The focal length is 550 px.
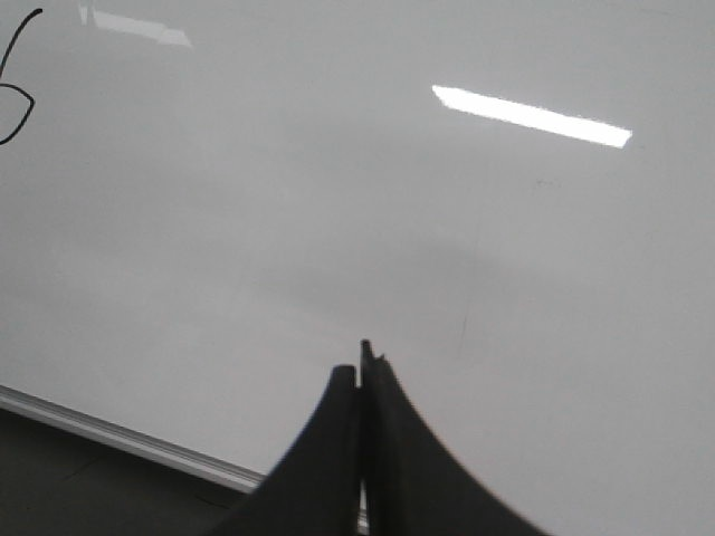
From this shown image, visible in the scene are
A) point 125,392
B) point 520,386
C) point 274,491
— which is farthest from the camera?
point 125,392

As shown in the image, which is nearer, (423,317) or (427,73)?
(427,73)

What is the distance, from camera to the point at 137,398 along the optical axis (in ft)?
1.323

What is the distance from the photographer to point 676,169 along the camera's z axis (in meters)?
0.298

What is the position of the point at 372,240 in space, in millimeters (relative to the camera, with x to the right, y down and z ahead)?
(12, -9, 340)

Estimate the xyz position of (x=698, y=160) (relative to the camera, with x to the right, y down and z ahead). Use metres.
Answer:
(0.184, -0.051, 0.296)

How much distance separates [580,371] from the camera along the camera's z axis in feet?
1.079

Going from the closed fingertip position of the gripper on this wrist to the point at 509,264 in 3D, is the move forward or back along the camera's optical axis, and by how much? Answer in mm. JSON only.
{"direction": "forward", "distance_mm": 209}

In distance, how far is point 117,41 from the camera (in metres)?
0.349

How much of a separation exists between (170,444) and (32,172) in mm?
216

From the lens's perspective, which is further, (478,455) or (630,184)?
(478,455)

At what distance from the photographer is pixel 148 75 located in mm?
349

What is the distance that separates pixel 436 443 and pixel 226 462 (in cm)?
35.8

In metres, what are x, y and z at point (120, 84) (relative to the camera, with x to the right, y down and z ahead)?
(-0.149, -0.109, 0.354)

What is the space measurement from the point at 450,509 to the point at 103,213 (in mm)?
364

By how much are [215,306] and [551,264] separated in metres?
0.217

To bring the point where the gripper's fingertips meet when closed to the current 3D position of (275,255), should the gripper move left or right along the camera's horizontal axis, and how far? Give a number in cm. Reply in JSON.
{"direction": "left", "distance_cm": 5.4}

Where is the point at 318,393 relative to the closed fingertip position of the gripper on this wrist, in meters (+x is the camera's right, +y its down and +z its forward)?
(-0.026, 0.061, 0.253)

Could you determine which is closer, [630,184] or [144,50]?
[630,184]

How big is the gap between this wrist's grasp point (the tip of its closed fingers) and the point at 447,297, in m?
0.227

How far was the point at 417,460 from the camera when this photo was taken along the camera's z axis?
0.077 metres

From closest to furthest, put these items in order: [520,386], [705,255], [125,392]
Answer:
[705,255], [520,386], [125,392]

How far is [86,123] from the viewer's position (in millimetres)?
365

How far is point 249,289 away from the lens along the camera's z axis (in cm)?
36.4

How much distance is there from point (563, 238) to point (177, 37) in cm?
26.1

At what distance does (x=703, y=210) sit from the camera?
299mm

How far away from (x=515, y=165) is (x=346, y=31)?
0.124m
